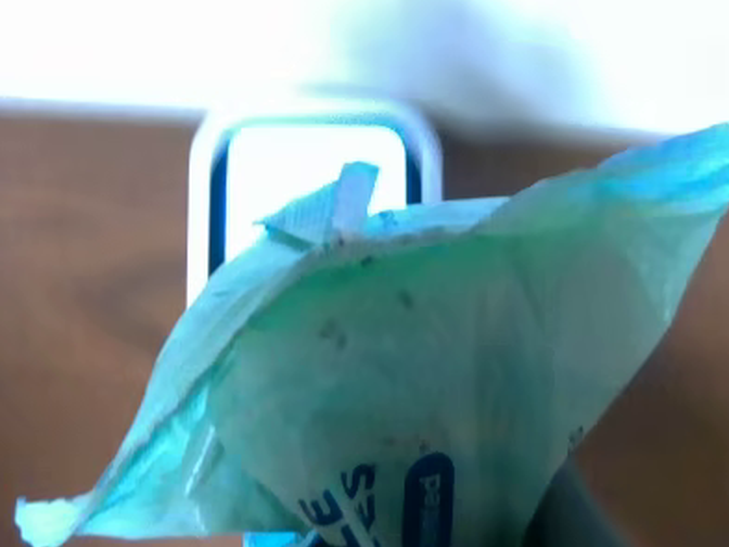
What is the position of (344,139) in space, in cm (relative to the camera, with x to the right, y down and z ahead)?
(-0.7, -4.9, 22.3)

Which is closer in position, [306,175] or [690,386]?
[306,175]

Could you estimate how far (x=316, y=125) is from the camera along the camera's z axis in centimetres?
22.6

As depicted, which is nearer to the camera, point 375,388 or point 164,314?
point 375,388

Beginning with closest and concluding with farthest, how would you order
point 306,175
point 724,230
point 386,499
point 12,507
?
point 386,499 < point 306,175 < point 12,507 < point 724,230

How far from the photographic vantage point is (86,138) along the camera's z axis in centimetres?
32.6

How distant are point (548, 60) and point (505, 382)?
0.736 feet

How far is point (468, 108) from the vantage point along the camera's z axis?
28.9cm

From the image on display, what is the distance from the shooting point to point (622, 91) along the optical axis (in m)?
0.27

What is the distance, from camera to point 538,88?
26.9cm

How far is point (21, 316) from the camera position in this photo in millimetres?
291

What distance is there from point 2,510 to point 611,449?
0.25 metres

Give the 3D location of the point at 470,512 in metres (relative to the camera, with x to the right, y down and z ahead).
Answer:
(0.012, 0.027, 0.068)

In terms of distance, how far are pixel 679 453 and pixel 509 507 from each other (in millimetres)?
235

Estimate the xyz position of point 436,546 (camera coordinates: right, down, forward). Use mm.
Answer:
(8, 31, 68)

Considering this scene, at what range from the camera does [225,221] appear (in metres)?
0.22

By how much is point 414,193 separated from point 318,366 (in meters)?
0.15

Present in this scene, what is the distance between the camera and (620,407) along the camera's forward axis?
269 millimetres

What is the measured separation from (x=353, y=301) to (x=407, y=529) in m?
0.03

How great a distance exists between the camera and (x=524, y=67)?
10.25 inches

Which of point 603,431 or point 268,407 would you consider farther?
point 603,431

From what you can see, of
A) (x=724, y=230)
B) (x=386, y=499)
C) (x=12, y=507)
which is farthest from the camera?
(x=724, y=230)

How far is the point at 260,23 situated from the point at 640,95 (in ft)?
0.57
